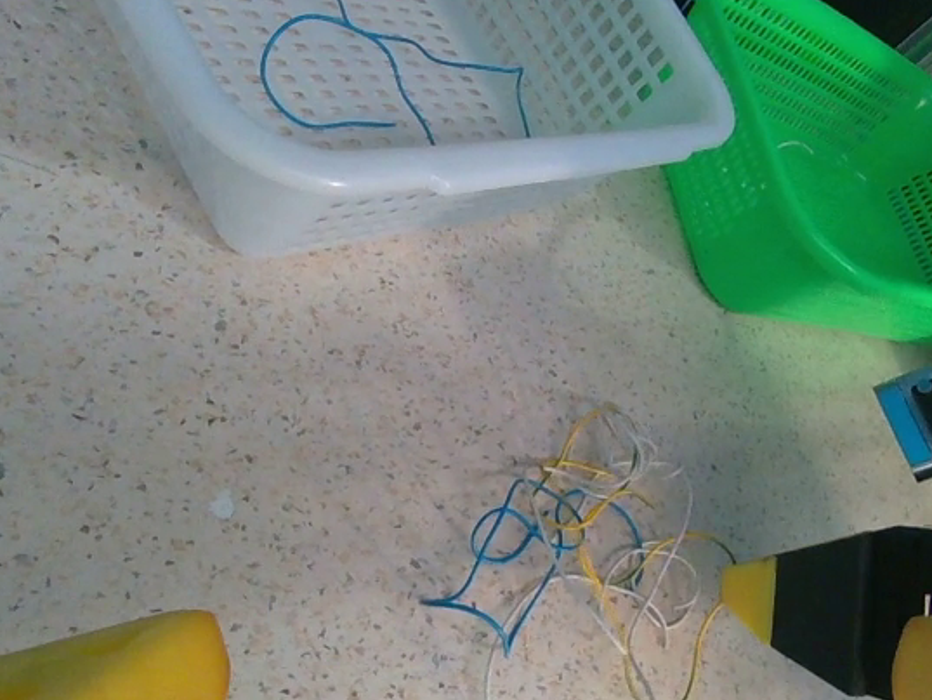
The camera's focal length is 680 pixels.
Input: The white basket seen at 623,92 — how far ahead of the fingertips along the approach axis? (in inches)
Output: Approx. 12.8 in
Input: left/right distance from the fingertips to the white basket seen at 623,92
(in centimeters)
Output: 3.3 cm right
